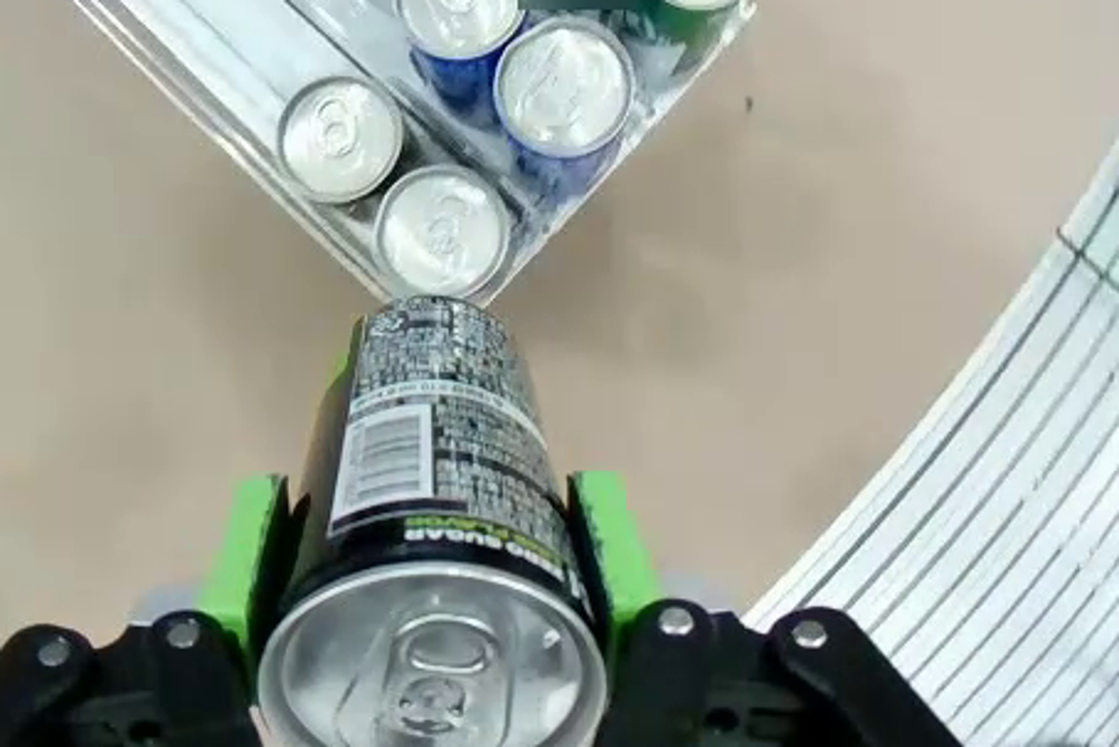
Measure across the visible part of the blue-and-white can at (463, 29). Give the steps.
Actual size ≈ 4.2 cm
Opposite edges: (407, 29), (518, 29)
Size in pixels = 518 - 407 = 111 px
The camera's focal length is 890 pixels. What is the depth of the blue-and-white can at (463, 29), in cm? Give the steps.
Depth = focal length · actual size / size in pixels = 890 · 4.2 / 111 = 33.7 cm
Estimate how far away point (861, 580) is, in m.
0.55
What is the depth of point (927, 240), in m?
0.43
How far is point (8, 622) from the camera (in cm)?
48.4
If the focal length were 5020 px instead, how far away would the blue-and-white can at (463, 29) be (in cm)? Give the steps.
Depth = focal length · actual size / size in pixels = 5020 · 4.2 / 111 = 189.9 cm
